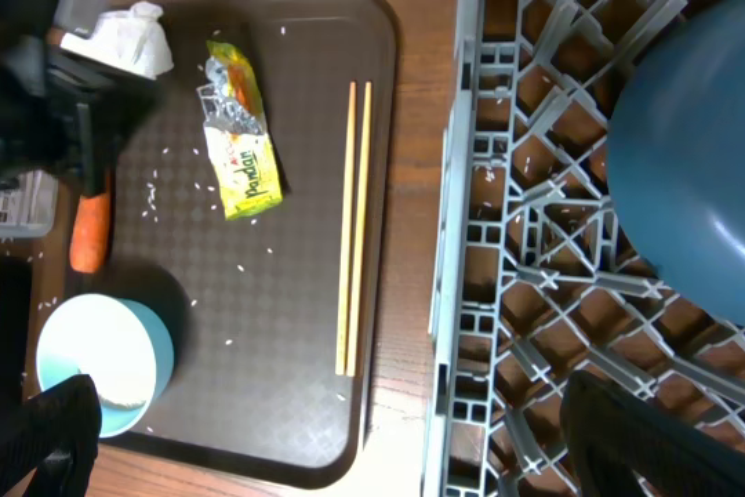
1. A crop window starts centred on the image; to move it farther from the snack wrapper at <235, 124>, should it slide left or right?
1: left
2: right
2
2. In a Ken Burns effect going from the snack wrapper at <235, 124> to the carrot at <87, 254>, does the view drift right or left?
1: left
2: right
1
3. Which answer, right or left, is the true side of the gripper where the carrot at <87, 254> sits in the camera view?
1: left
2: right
1
